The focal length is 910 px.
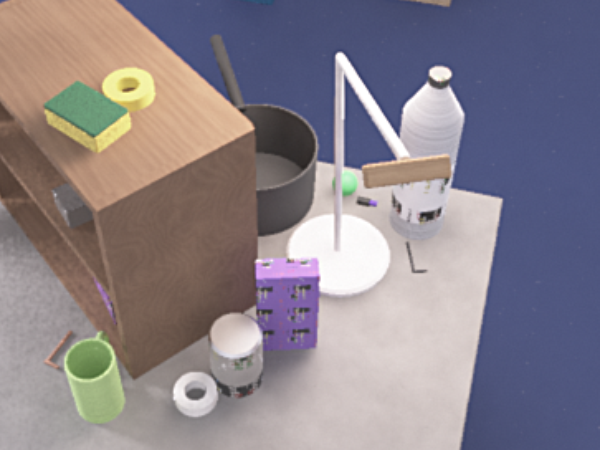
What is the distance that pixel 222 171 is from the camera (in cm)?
114.4

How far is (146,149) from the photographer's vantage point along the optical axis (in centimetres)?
110.6

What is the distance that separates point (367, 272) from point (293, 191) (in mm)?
171

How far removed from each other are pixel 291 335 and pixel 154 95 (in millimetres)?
403

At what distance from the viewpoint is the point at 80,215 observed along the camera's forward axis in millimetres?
1242

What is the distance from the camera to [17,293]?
4.628 ft

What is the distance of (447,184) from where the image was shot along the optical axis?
142.0cm

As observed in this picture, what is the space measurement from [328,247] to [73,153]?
49.9 centimetres

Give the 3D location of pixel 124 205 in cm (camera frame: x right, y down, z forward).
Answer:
(-20.7, -2.2, 106.4)

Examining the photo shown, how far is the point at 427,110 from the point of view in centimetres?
131.3

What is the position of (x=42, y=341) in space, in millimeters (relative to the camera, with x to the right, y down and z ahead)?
(-387, 175, 1354)

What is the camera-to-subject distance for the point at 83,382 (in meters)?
1.188

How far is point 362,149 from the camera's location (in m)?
2.494

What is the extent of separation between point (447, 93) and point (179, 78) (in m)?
0.384
